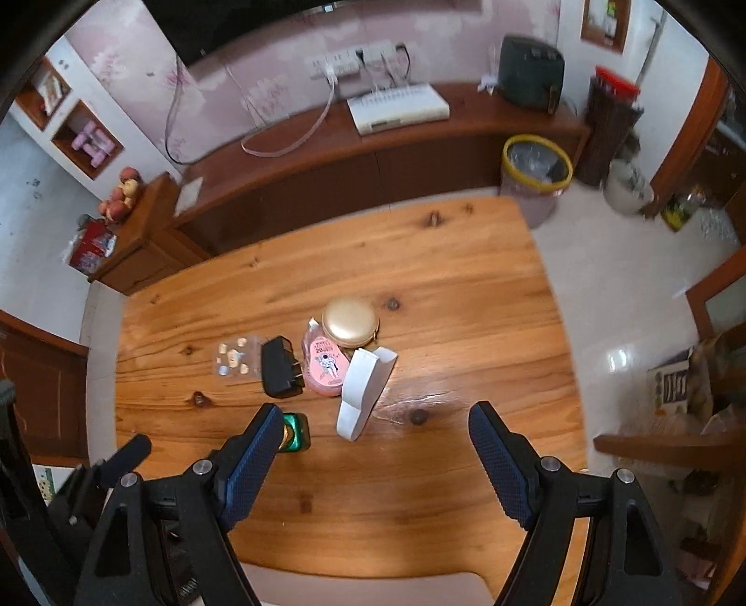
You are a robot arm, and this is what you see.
(1) teleop here, will the gold lid at (348, 320) fit between the pads at 4.5 inches open? (yes/no)
Solution: yes
(2) What's the range from the camera to the gold lid at (348, 320), in inches? Round it.
Solution: 10
